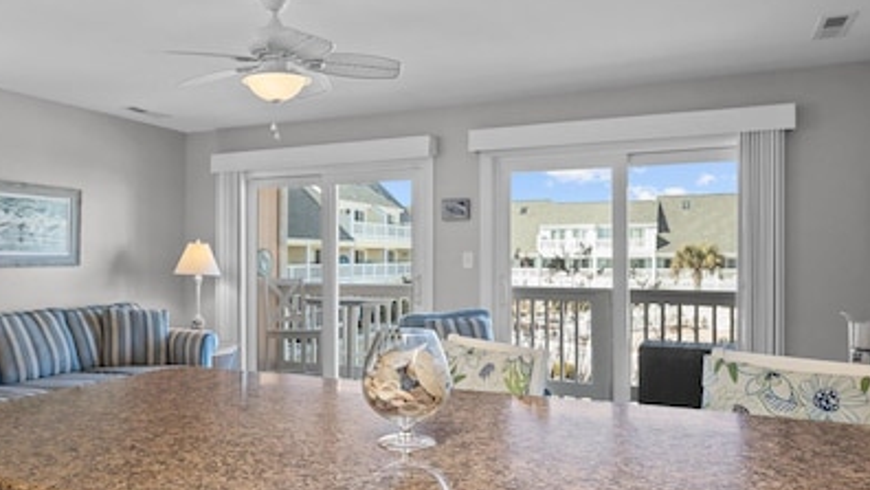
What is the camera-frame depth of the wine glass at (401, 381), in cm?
114.6
